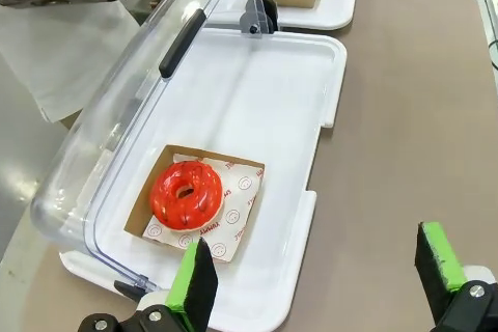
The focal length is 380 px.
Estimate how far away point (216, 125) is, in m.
0.53
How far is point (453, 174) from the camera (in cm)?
47.8
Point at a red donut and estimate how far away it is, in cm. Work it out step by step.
Location: (188, 193)
Opposite edges: (150, 196), (222, 196)
Size in the image = 222 − 150 = 72 px
Physical size ≈ 8.9 cm
Depth = focal length × physical size ÷ size in the image = 380 × 8.9 ÷ 72 = 47.0 cm
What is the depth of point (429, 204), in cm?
46.0
